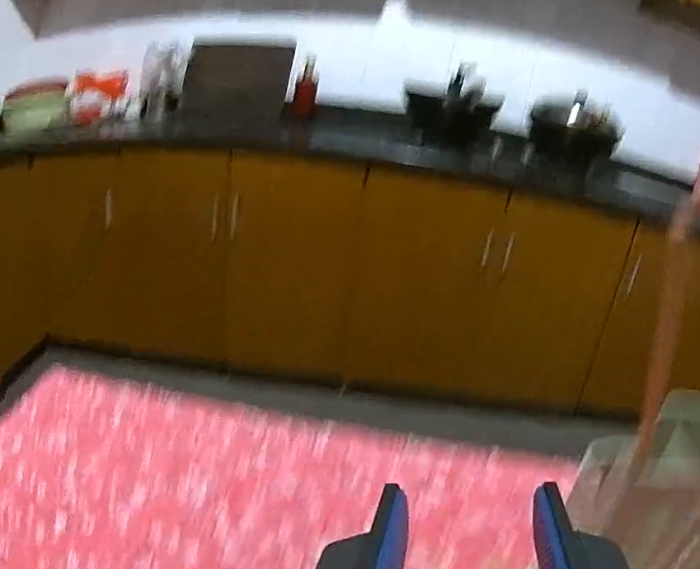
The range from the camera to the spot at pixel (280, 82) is 173 cm.
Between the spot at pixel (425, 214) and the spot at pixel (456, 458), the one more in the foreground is the spot at pixel (456, 458).
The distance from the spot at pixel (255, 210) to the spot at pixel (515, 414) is 101 cm.
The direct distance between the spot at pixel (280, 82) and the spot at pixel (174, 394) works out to 111 cm.
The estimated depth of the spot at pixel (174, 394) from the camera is 149 cm.
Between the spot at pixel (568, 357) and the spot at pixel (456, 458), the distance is 115 cm.
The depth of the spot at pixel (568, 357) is 140 cm.
